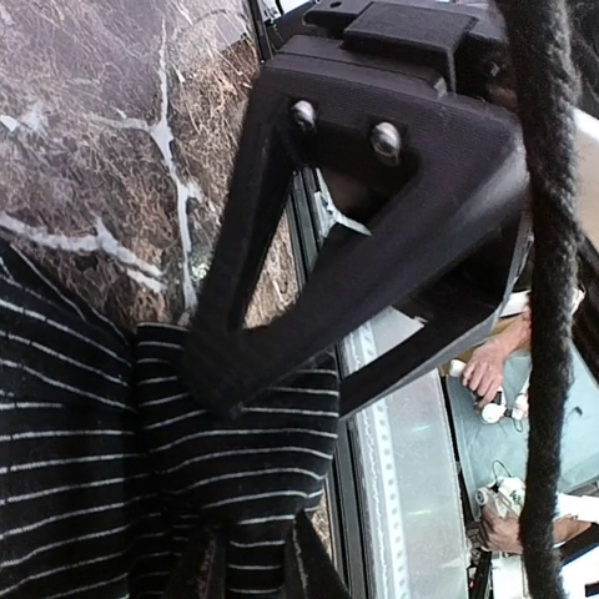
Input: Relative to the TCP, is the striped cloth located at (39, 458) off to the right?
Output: No.
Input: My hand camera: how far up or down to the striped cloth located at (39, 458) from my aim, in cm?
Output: Shift 2.7 cm up to line up.
